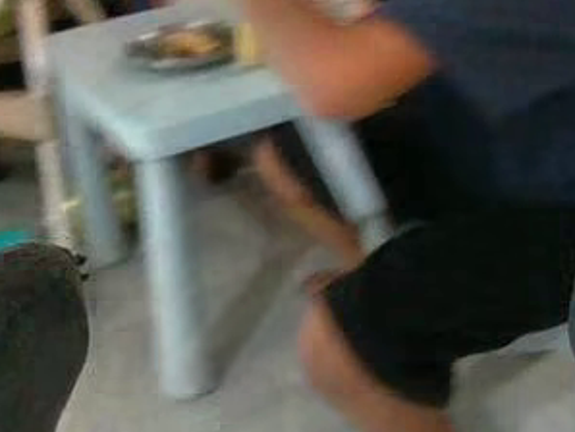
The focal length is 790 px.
> Does the spot at pixel (543, 27) or the spot at pixel (170, 253) sit farther from the camera?
A. the spot at pixel (543, 27) B. the spot at pixel (170, 253)
B
> Please compare the spot at pixel (213, 33) and the spot at pixel (255, 120) and say which is nearer to the camera.
A. the spot at pixel (255, 120) B. the spot at pixel (213, 33)
A
> Please compare the spot at pixel (462, 27) and the spot at pixel (182, 182) and say which is nearer to the camera.
A. the spot at pixel (182, 182) B. the spot at pixel (462, 27)
B
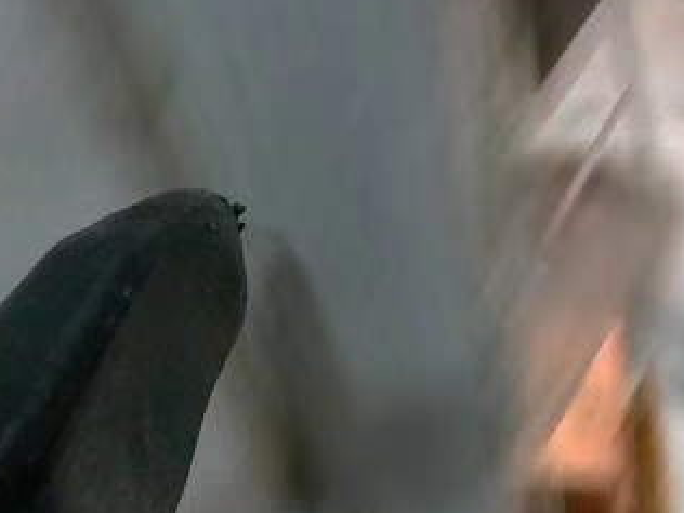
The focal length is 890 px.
> Does the spot at pixel (241, 280) or the spot at pixel (63, 327) sit farther from the camera?
A. the spot at pixel (241, 280) B. the spot at pixel (63, 327)
A
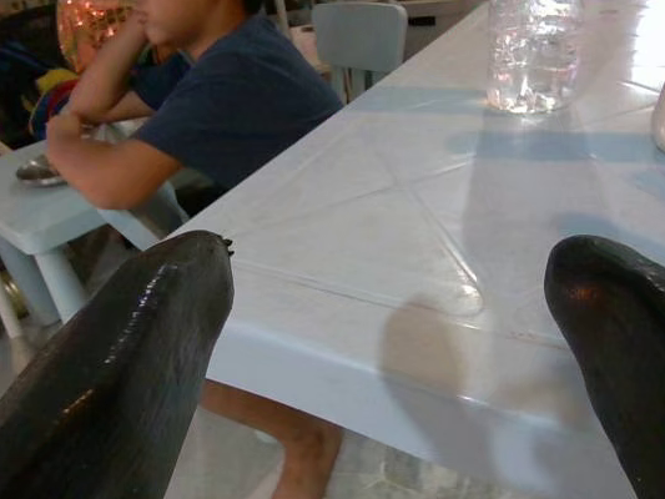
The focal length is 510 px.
> Does the spot at pixel (469, 190) or the spot at pixel (228, 457) sit farther from the camera?
A. the spot at pixel (469, 190) B. the spot at pixel (228, 457)
B
